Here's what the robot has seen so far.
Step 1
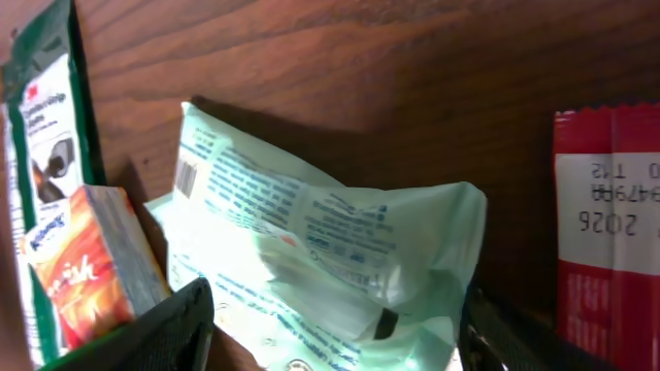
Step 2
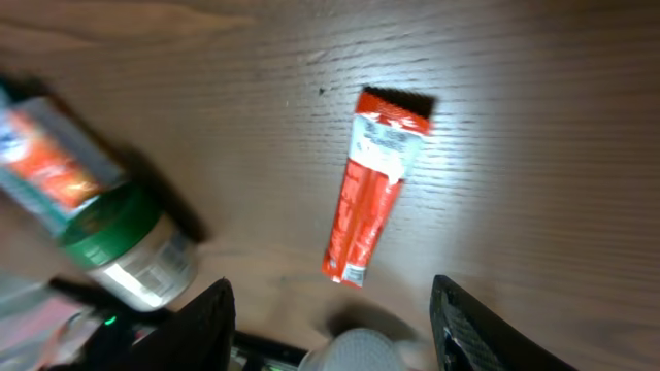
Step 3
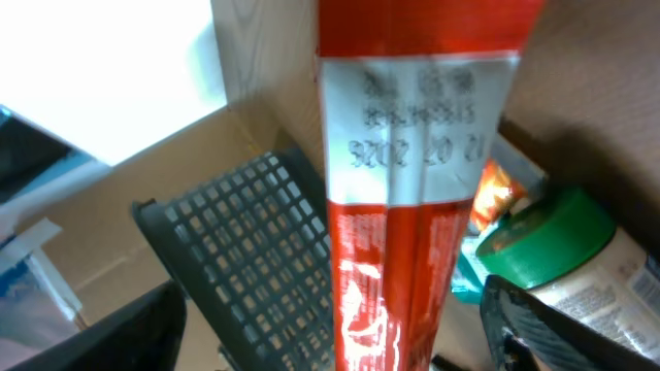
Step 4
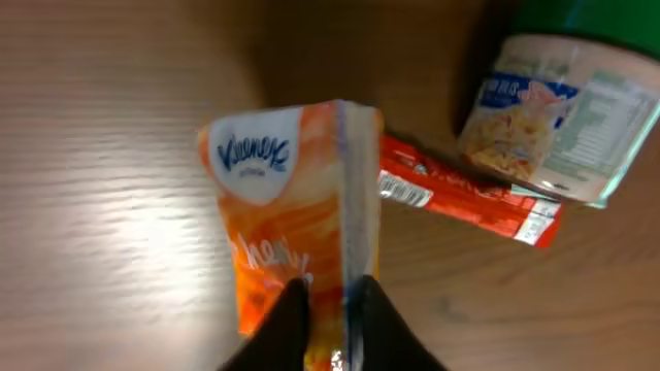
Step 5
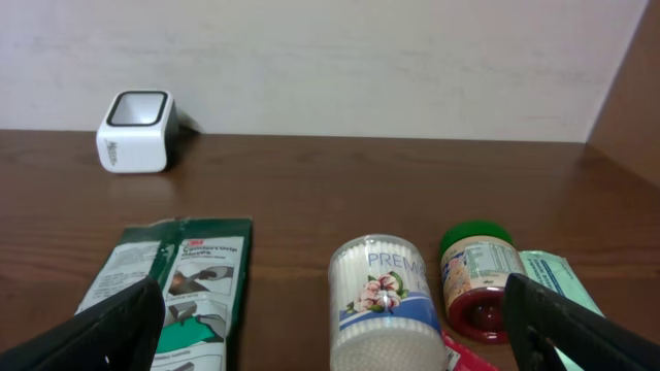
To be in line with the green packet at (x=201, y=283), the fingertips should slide 107mm to the left.
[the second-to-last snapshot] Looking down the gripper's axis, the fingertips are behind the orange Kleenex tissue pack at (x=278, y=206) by 8mm.
